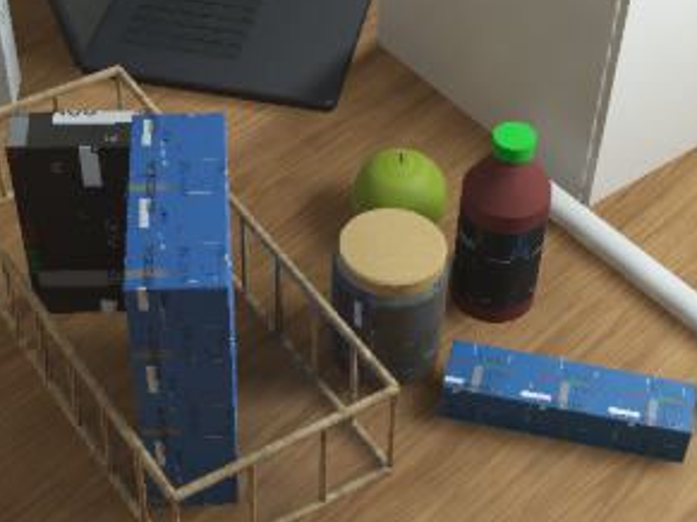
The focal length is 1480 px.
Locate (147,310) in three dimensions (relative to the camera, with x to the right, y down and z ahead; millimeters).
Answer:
(-119, 29, 872)

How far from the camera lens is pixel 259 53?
1.356m

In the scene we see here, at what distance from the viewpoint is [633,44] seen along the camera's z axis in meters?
1.136

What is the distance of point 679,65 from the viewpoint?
1199 millimetres

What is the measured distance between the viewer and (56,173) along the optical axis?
40.89 inches

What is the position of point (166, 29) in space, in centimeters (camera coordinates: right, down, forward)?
(-16.7, -21.1, 137.8)

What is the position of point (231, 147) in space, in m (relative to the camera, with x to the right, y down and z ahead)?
(-0.101, -0.097, 1.282)

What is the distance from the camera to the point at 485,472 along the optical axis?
40.97 inches

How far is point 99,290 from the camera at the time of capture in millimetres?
1123

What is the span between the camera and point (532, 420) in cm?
105.5

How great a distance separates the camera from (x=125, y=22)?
1384 millimetres

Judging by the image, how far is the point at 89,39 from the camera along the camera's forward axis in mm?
1351
